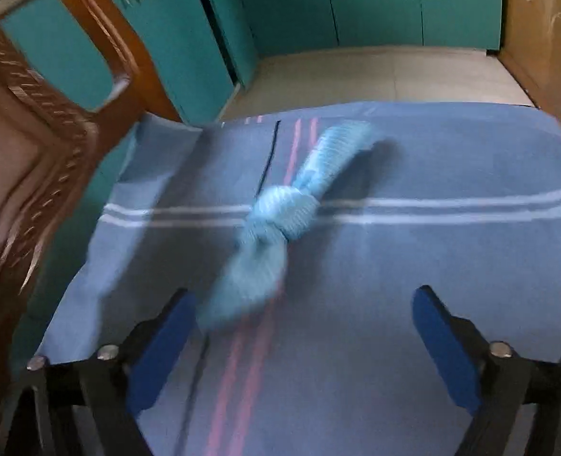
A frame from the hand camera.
### For this image, is the knotted light blue cloth at (281, 216) less than 30 cm away from the camera? True or false?
True.

### For this image, is the point at (274, 296) less than 10 cm away from the camera? True or false?
False.

### For this image, is the point at (108, 209) less than 59 cm away from the camera? True or false?
True.

### For this image, is the point at (84, 79) less than 81 cm away from the camera? True or false?
True.

### For this image, is the point at (400, 10) less than 70 cm away from the camera? True or false?
False.

### For this image, is the point at (297, 259) less than 24 cm away from the camera? True or false?
True.

